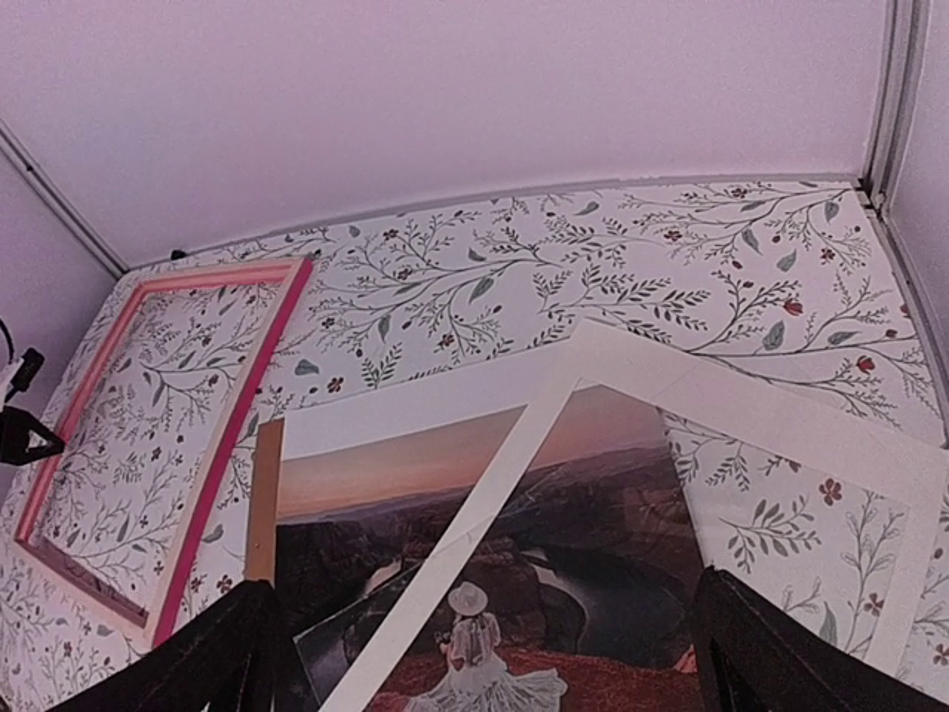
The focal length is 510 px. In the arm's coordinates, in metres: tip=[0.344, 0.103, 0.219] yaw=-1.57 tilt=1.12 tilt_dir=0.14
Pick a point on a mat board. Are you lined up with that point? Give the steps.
Mat board: at (445, 551)
Spot straight below the gripper: (590, 655)
Gap right in the image ≈ -0.088 m
Gap up in the image ≈ 0.076 m
Image right, in the arm's axes = (cos(yaw), sin(yaw)) = (cos(-1.57), sin(-1.57)) = (0.001, -1.000)
Image up, in the arm's axes = (-sin(yaw), cos(yaw)) = (1.000, 0.001)
Move = gap right × image right + gap up × image up = -0.088 × (0.001, -1.000) + 0.076 × (1.000, 0.001) = (0.076, 0.088) m
New position = tip + move = (0.344, 0.103) + (0.076, 0.088) = (0.420, 0.191) m
Length of the move = √(0.076² + 0.088²) = 0.116 m
Lined up (within 0.02 m)? 0.116 ≥ 0.02, so no
